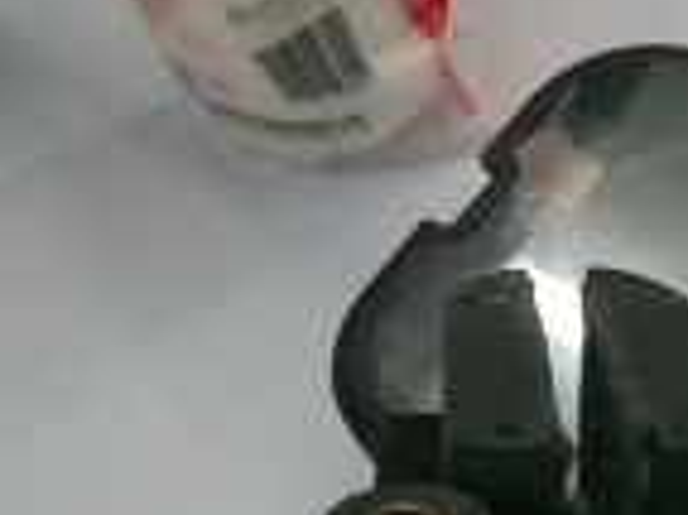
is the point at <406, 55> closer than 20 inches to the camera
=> yep
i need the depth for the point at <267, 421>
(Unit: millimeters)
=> 248
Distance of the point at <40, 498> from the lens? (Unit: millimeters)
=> 261
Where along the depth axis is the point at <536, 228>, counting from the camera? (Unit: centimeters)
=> 14.2
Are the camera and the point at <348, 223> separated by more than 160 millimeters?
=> yep
